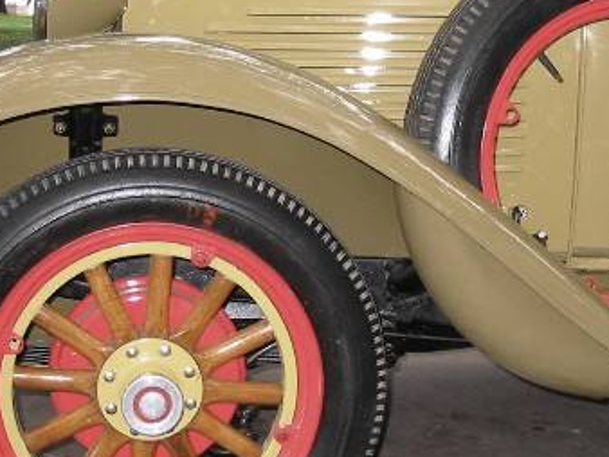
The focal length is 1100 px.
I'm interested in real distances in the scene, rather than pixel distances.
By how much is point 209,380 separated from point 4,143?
0.85 metres

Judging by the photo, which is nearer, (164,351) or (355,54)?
(164,351)

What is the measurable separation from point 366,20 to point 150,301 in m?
0.95

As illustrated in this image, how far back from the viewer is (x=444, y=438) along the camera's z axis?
322cm

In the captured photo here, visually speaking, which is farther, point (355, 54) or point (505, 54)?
point (355, 54)

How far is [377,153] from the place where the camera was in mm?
2091

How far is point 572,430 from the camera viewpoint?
3.27 metres

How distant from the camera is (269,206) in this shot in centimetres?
212

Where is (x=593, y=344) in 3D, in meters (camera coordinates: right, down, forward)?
(0.58, 0.23, 2.24)

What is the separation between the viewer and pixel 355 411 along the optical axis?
2.17 meters

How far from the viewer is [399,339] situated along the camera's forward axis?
266 cm

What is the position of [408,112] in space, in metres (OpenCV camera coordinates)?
(0.22, -0.25, 2.37)

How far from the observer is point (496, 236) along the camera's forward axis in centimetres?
215

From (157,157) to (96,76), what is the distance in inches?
7.6

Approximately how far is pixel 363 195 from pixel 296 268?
0.64 metres

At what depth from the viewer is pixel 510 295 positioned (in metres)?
2.21

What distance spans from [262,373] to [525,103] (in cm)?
143

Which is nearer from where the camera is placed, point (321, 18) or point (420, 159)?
point (420, 159)

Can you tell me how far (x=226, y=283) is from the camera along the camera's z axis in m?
2.19

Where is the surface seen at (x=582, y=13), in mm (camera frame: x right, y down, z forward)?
(593, -459, 2326)

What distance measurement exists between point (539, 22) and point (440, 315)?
726 millimetres
